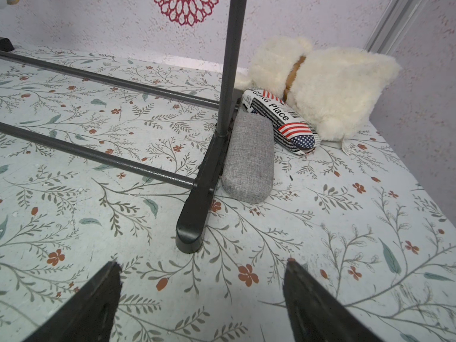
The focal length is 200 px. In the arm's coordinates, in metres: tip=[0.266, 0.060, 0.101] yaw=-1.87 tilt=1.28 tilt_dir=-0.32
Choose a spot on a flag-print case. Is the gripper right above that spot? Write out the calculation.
Flag-print case: pixel (283, 118)
Going straight down, the gripper lands at: (195, 320)
Error right in the image ≈ 0.132 m
Error up in the image ≈ 0.238 m
Image right, in the arm's axes = (cos(yaw), sin(yaw)) = (cos(-1.87), sin(-1.87)) = (-0.295, -0.956)
Image up, in the arm's axes = (-sin(yaw), cos(yaw)) = (0.956, -0.295)
Move = error right × image right + error up × image up = 0.132 × (-0.295, -0.956) + 0.238 × (0.956, -0.295) = (0.189, -0.196) m
New position = tip + move = (0.266, 0.060) + (0.189, -0.196) = (0.455, -0.136) m
Length of the move = √(0.189² + (-0.196)²) = 0.272 m
Lined up (within 0.02 m)? 0.272 ≥ 0.02, so no
